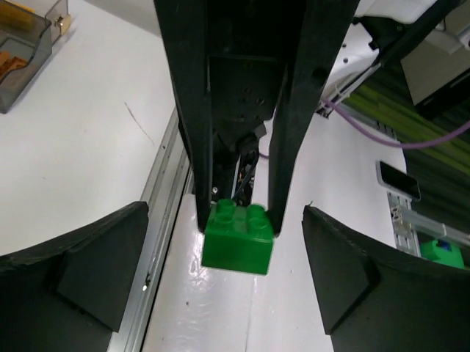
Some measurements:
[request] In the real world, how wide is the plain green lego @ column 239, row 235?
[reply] Approximately 3.1 centimeters.
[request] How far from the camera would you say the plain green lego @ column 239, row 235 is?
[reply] It's roughly 13.1 centimeters from the lens.
